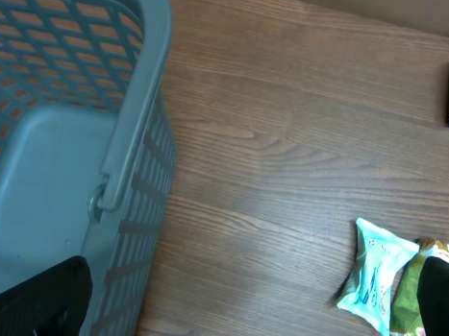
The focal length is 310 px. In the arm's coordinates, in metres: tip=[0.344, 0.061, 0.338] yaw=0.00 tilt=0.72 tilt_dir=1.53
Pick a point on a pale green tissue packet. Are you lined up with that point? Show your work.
Pale green tissue packet: at (386, 251)
Spot straight below the gripper: (237, 255)
Error right in the image ≈ 0.192 m
Error up in the image ≈ 0.008 m
Image right, in the arm's axes = (cos(yaw), sin(yaw)) = (cos(0.00), sin(0.00)) = (1.000, 0.000)
Image up, in the arm's axes = (-sin(yaw), cos(yaw)) = (0.000, 1.000)
Move = error right × image right + error up × image up = 0.192 × (1.000, 0.000) + 0.008 × (0.000, 1.000) = (0.192, 0.008) m
Goal = tip + move = (0.344, 0.061) + (0.192, 0.008) = (0.536, 0.069) m
Length of the move = √(0.192² + 0.008²) = 0.192 m
Lined up (within 0.02 m)? 0.192 ≥ 0.02, so no
